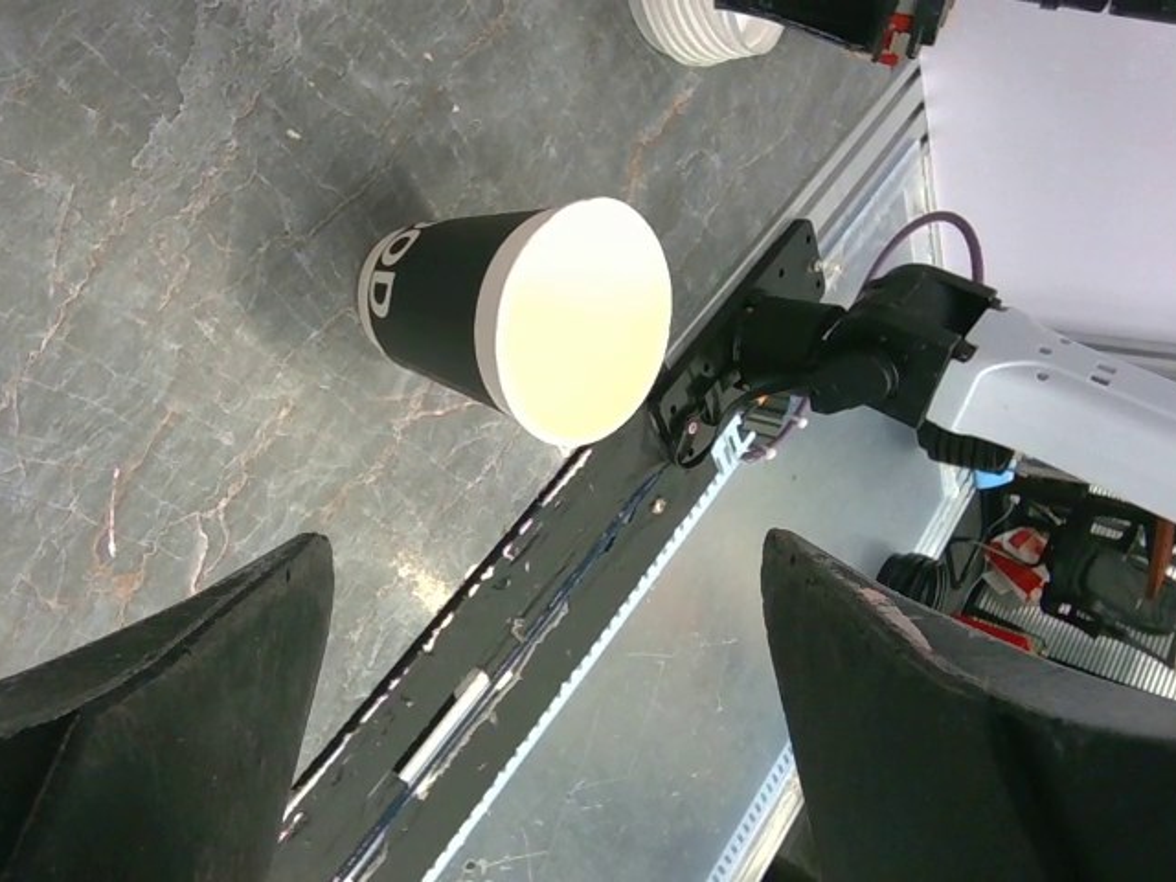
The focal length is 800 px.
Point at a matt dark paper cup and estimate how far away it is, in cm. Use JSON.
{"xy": [509, 302], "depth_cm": 25.4}
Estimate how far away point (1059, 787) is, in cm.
6.0
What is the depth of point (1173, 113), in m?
0.572
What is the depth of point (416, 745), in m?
0.424
